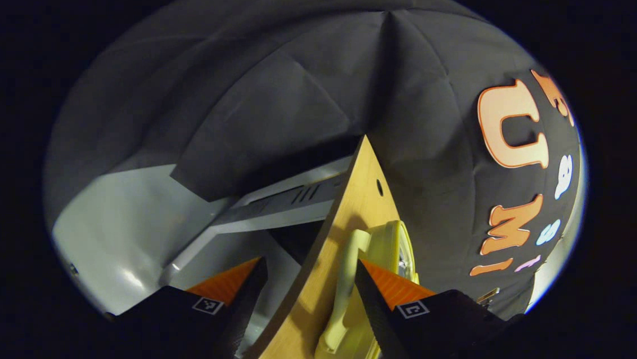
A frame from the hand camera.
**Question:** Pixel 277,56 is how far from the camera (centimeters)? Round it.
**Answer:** Roughly 39 centimeters from the viewpoint.

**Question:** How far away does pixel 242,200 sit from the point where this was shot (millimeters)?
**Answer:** It's 814 millimeters away.

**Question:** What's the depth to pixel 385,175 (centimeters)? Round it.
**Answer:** 65 centimeters from the camera.

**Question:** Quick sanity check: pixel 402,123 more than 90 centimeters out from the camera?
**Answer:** no

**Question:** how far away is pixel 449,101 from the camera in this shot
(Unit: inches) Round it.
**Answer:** 15 inches.

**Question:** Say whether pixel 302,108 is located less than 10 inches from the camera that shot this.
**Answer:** no

